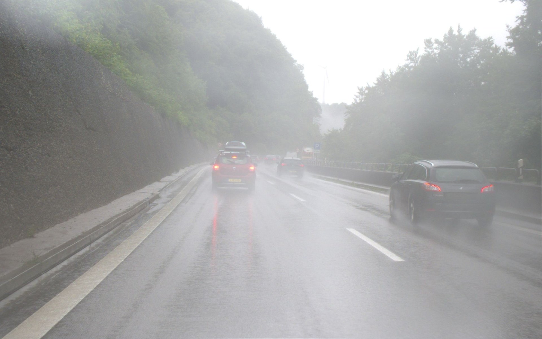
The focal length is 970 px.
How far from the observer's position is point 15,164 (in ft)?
47.5

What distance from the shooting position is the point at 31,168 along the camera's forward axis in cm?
1568

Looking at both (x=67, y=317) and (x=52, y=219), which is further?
(x=52, y=219)

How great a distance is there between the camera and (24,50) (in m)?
17.6

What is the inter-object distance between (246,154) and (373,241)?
67.5 feet

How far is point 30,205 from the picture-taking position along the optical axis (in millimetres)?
14815

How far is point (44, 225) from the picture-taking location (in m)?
15.4

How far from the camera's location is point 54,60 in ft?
68.0

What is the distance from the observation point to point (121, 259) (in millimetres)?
13581

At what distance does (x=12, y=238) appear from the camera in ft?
43.0

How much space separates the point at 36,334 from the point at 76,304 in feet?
5.27

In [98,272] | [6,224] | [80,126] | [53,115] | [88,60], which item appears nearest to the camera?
[98,272]

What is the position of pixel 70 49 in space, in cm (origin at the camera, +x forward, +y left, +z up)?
(2388, 490, 285)

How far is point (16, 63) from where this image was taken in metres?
16.8

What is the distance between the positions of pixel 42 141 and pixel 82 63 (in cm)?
805

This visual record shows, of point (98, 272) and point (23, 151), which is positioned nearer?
point (98, 272)

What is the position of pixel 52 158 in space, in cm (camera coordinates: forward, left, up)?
(1736, 389, 13)

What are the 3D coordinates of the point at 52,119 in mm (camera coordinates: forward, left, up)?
(18597, 4158, 896)

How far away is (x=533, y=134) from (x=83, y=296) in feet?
129

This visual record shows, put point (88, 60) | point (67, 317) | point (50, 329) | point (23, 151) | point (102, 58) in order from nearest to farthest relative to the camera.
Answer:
point (50, 329) → point (67, 317) → point (23, 151) → point (88, 60) → point (102, 58)

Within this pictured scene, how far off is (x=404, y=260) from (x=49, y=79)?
8.95 m

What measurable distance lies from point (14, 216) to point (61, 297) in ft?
13.5

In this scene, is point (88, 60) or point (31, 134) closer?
point (31, 134)
